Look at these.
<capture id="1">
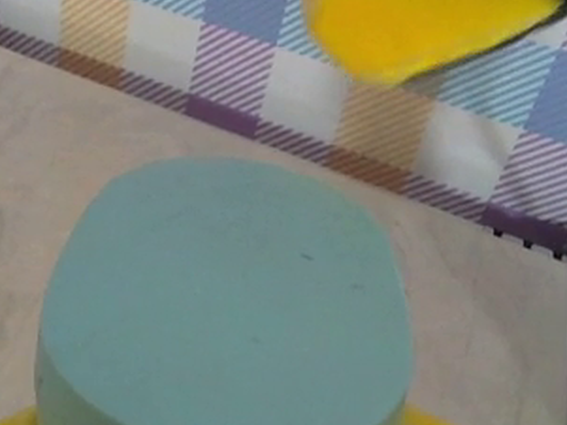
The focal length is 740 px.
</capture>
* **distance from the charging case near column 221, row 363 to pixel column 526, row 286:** 64.7 cm
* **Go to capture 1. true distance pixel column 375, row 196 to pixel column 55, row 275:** 67.2 cm
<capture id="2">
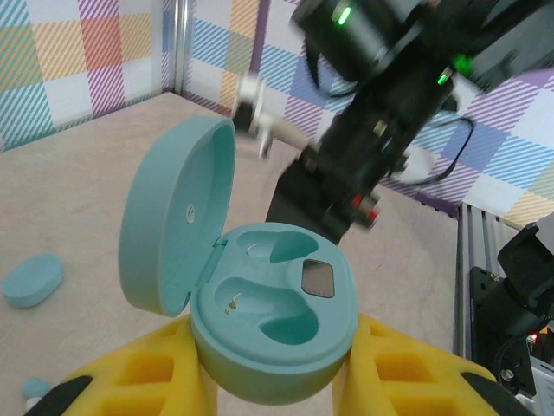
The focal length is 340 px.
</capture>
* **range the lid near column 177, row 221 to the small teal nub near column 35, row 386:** 30.2 cm
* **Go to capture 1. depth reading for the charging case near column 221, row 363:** 6.8 cm
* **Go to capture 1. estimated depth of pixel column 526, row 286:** 67.5 cm
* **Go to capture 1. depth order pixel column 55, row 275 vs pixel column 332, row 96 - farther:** pixel column 332, row 96
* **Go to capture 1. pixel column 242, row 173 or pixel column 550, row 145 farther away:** pixel column 550, row 145
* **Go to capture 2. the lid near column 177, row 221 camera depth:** 9.4 cm
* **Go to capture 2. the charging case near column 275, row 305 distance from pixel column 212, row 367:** 2.1 cm
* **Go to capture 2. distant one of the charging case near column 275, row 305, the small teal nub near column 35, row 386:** the small teal nub
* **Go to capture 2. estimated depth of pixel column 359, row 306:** 44.8 cm
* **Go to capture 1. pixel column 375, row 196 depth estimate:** 73.8 cm
